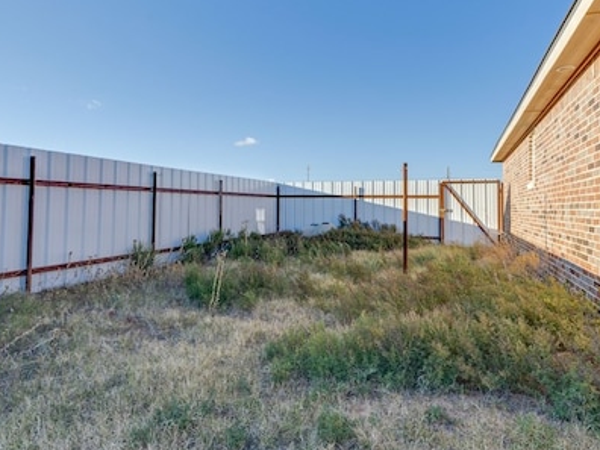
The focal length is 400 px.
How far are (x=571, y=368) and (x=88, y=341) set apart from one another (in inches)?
152

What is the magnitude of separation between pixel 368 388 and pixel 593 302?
2.45m

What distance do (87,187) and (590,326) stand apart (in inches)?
259

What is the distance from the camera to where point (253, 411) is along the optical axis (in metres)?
2.53

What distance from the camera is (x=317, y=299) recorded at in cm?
497

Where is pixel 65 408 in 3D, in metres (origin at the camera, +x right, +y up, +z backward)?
(-1.42, -1.11, -2.61)

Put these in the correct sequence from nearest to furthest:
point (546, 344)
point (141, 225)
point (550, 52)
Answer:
point (546, 344) < point (550, 52) < point (141, 225)

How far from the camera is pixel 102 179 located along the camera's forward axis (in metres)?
6.59

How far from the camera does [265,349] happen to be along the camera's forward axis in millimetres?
3499

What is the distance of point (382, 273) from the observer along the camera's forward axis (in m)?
6.43

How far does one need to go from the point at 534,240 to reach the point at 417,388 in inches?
201

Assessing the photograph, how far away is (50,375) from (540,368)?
11.3ft

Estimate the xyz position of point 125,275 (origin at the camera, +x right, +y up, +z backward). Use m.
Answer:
(-2.69, -0.75, -6.40)

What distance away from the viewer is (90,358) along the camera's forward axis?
344 cm

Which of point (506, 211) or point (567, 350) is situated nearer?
point (567, 350)

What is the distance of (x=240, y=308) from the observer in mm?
4978

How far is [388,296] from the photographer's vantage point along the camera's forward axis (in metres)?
4.48

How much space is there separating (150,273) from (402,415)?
5.32 m

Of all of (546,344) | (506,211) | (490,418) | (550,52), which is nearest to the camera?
(490,418)

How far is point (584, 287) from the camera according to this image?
12.8 feet

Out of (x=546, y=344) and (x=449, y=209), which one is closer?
(x=546, y=344)

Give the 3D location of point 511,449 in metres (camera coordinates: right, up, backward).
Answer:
(1.05, -1.10, -1.99)

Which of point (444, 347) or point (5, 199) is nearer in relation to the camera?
point (444, 347)
